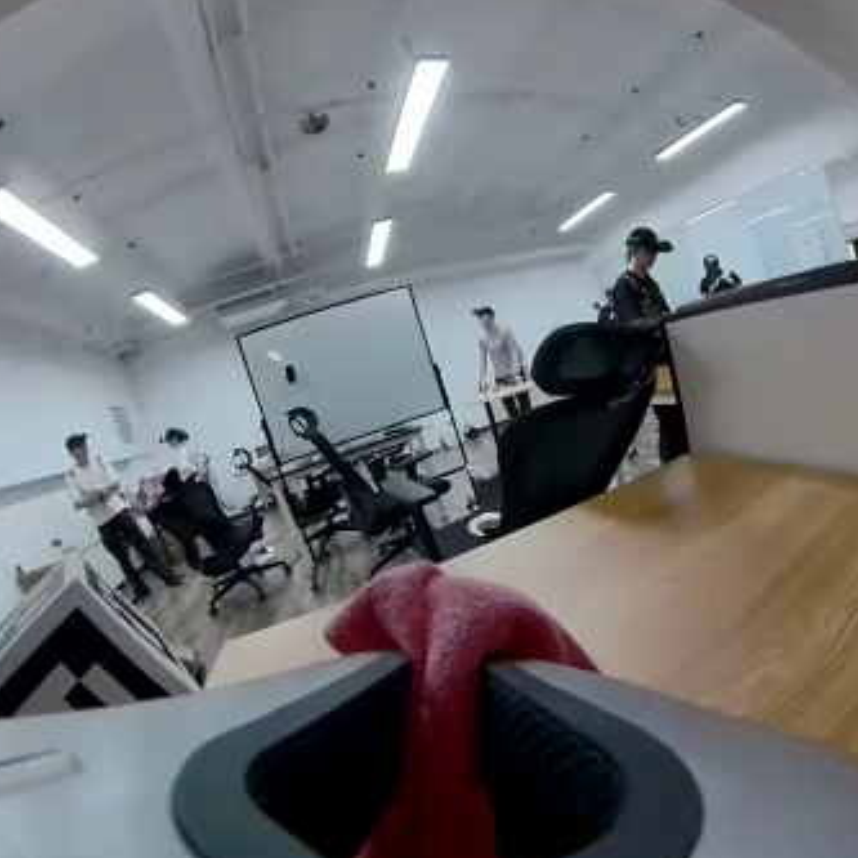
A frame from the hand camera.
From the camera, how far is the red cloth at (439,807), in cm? ~8.9 centimetres
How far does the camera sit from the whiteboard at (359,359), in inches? ~99.4 inches
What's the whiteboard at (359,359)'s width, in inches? ~46.4 inches
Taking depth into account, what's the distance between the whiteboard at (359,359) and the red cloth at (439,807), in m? ~2.652 metres
